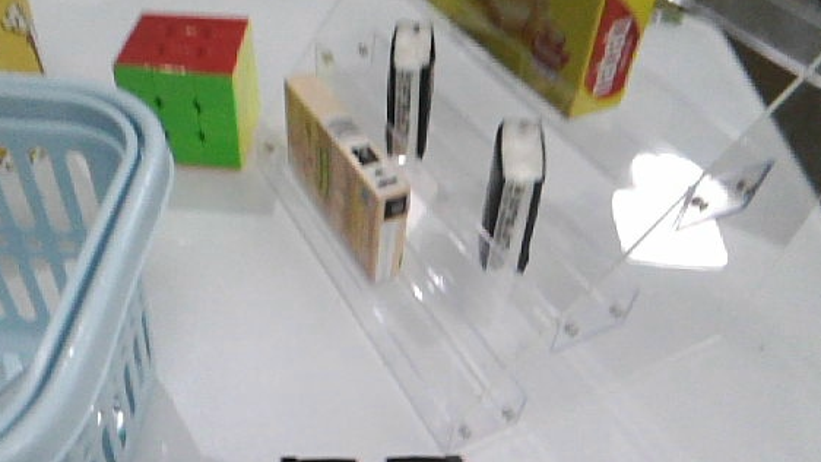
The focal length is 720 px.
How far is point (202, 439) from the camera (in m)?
0.433
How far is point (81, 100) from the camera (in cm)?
33.8
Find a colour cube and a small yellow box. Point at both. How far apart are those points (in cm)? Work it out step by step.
Colour cube: pixel (190, 65), depth ≈ 53.0 cm
Small yellow box: pixel (566, 38), depth ≈ 38.7 cm
Difference across the image ≈ 23.7 cm
Depth difference = 53.0 - 38.7 = 14.3 cm
Total distance = √(difference across the image² + depth difference²) = √(23.7² + 14.3²) = 27.7 cm
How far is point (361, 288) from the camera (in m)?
0.516
